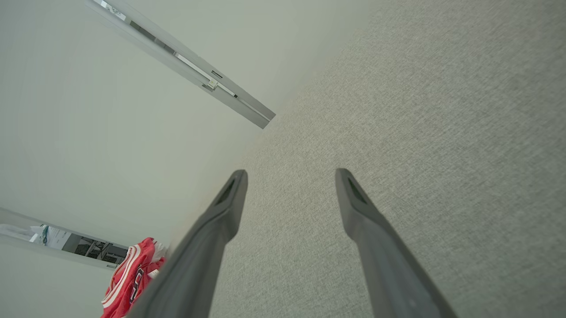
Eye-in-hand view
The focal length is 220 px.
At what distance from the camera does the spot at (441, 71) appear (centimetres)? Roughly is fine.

19 cm.

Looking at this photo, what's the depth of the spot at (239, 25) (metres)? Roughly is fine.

0.61 m.

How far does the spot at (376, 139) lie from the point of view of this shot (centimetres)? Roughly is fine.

20 cm.

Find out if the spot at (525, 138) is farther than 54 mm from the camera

Yes.

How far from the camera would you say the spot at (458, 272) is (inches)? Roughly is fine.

5 in.

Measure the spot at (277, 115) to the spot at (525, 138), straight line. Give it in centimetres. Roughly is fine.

37 cm.

